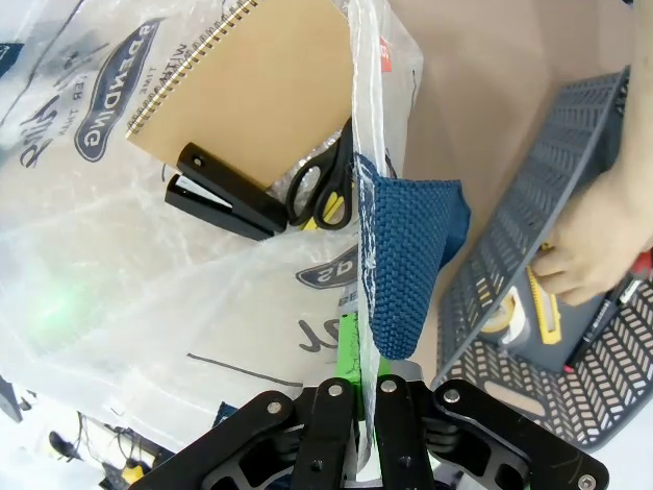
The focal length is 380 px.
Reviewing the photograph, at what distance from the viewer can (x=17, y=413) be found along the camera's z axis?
2.589 feet

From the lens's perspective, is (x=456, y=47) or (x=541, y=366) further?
(x=541, y=366)

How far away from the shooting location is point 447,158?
33.0 centimetres

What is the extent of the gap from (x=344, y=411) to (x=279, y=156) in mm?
287

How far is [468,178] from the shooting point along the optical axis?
332mm

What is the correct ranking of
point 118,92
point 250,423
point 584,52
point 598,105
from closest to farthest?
point 250,423 < point 598,105 < point 584,52 < point 118,92

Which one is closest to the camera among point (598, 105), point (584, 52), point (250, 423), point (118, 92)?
point (250, 423)

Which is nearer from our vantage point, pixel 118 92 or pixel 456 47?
pixel 456 47

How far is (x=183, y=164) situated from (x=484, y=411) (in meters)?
0.304

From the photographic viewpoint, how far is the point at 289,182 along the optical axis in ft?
1.194

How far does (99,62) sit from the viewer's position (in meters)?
0.333

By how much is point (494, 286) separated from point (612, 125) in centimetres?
20.9

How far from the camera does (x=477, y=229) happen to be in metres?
0.348

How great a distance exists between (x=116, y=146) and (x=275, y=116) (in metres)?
0.194

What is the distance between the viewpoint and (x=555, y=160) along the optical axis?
24.0 centimetres

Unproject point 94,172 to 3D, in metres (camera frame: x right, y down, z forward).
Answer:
(-0.273, -0.087, 0.381)

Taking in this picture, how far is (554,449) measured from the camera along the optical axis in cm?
7.5

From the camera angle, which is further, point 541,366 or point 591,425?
point 541,366

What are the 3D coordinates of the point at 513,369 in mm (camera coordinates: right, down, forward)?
(206, 135, 363)

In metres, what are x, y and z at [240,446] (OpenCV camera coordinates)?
(-0.023, 0.053, 0.088)

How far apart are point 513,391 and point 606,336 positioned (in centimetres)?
14.8

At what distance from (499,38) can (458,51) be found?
4.2cm

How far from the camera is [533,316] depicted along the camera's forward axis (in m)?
0.365
